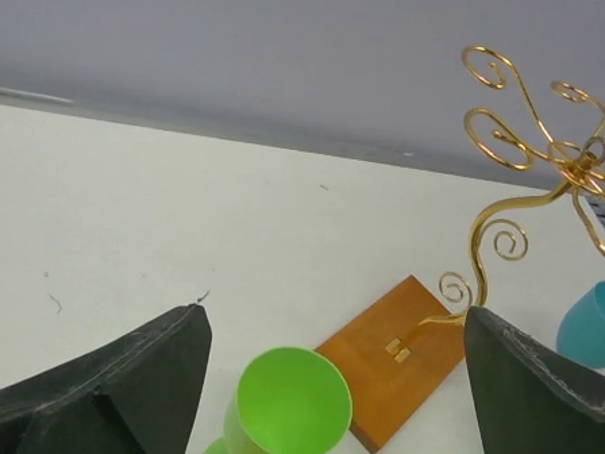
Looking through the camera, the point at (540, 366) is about four inches away.
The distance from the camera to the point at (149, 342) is four inches.
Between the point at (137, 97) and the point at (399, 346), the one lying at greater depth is the point at (137, 97).
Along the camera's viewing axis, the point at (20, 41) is twenty-six inches out.
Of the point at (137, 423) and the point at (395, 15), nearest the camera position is the point at (137, 423).
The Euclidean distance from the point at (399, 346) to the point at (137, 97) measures nineteen inches.
